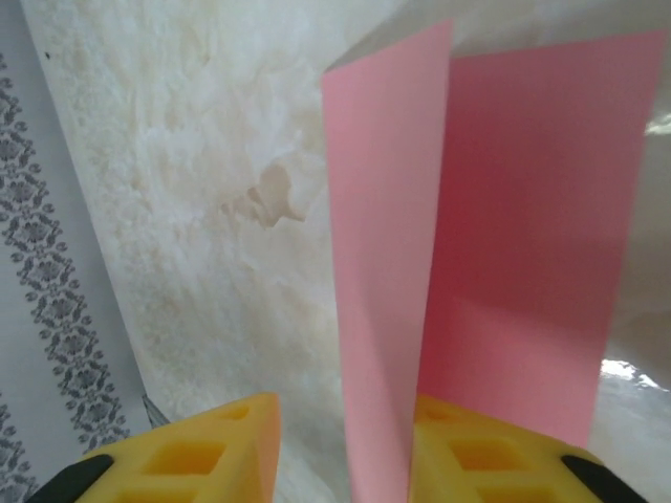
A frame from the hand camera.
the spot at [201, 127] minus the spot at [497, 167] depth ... 12 centimeters.
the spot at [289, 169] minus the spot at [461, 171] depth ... 6 centimeters.
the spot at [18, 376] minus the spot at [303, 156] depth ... 42 centimeters.
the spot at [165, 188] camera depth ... 30 centimeters.
